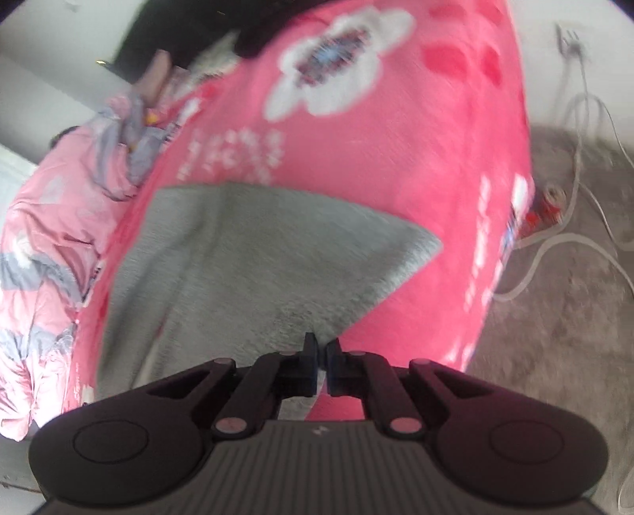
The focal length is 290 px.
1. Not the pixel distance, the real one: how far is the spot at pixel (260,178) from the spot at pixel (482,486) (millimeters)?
301 millimeters.
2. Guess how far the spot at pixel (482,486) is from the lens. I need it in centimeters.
3.5 centimeters.
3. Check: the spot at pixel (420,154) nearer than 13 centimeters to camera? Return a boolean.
False
